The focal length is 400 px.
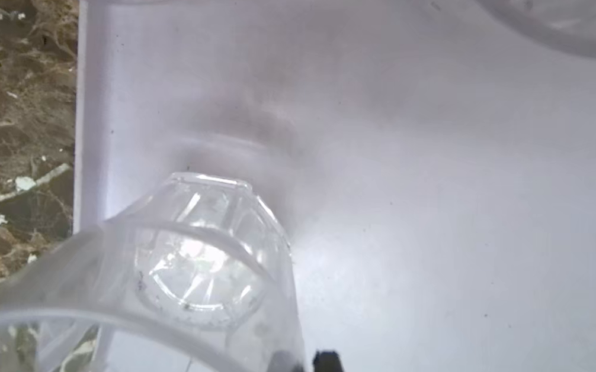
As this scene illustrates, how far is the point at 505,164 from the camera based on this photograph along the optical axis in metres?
0.163

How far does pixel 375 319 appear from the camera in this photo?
0.190 m

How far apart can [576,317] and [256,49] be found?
0.583 feet

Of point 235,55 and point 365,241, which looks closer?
point 235,55

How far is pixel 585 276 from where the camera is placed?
175 millimetres

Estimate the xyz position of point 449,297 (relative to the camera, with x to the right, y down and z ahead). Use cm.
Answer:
(6.8, 4.6, 18.3)

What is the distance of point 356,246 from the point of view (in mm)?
179

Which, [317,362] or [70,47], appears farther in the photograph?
[70,47]

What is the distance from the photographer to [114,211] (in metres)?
0.182

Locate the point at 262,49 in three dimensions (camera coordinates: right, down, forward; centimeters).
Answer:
(-1.4, -5.2, 15.7)

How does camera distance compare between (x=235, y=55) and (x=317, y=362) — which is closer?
(x=317, y=362)

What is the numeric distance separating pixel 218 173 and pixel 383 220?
74mm

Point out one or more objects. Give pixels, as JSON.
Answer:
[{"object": "clear glass", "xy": [119, 352]}]

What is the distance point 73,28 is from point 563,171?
0.211 m

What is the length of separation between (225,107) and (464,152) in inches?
3.96

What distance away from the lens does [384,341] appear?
0.193m

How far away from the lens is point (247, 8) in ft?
0.500

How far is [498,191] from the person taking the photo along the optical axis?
166 mm
